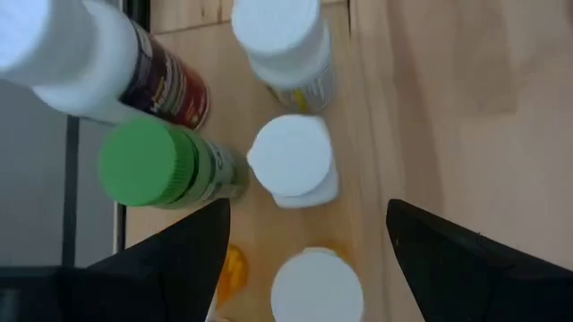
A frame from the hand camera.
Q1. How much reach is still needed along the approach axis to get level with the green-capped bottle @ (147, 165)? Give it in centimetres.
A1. 2.4 centimetres.

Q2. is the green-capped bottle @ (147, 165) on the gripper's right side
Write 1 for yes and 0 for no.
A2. 0

